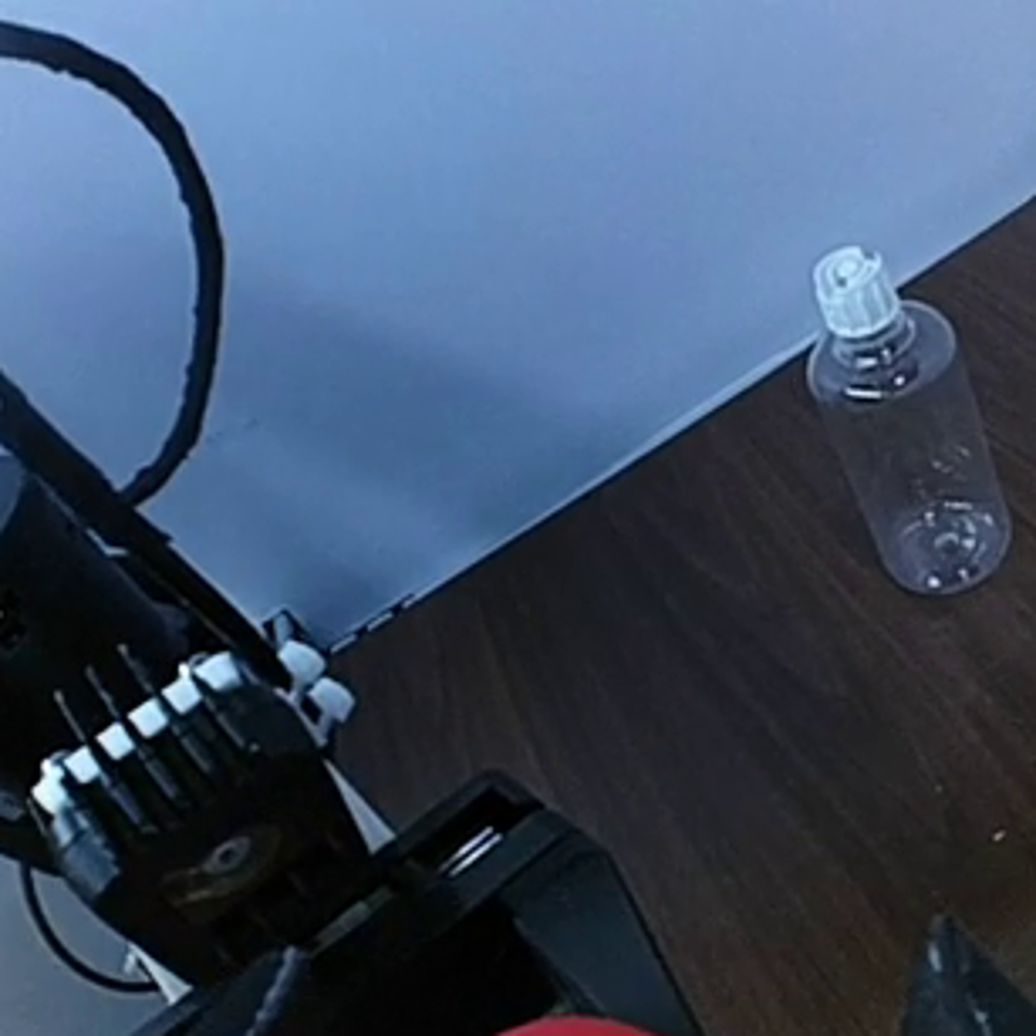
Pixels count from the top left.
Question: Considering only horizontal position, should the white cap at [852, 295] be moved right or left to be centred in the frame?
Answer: Left.

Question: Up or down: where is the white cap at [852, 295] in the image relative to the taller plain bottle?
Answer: Up.

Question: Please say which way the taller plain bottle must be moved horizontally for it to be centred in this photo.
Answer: Left.

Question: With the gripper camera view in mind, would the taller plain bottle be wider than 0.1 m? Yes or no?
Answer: No.

